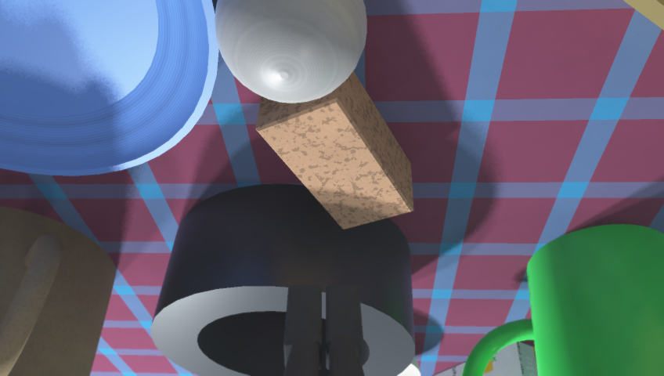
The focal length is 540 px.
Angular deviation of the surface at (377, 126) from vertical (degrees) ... 0 degrees
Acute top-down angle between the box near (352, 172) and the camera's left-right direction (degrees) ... 62 degrees
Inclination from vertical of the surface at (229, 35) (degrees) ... 40 degrees
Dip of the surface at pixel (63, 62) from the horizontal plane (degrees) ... 0 degrees
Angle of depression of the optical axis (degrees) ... 39 degrees
